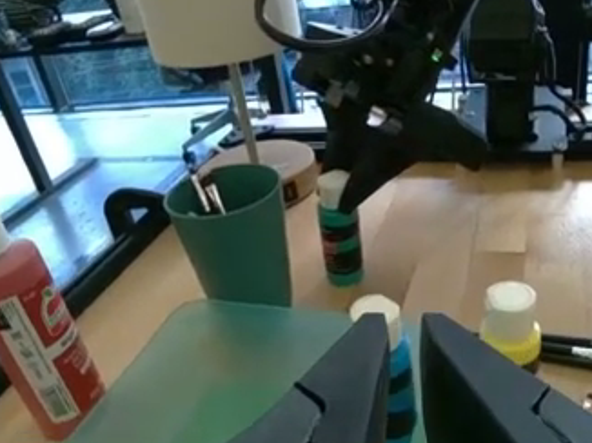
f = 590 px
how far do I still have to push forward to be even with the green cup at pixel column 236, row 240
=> 28.2 centimetres
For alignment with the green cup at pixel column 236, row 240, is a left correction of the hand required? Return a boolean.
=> true
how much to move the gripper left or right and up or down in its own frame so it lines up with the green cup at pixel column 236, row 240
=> 8.5 centimetres left, 8.5 centimetres down
